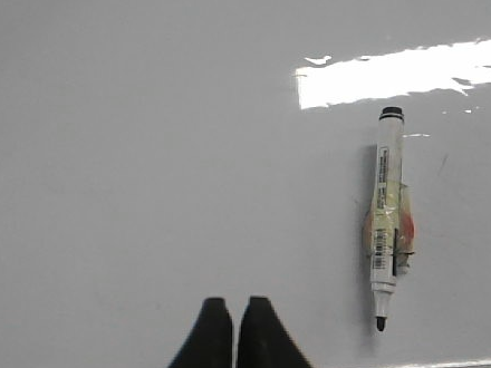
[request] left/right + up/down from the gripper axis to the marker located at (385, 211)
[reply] 0.091 meters right, 0.058 meters down.
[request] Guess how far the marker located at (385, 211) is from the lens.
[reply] 0.323 meters.
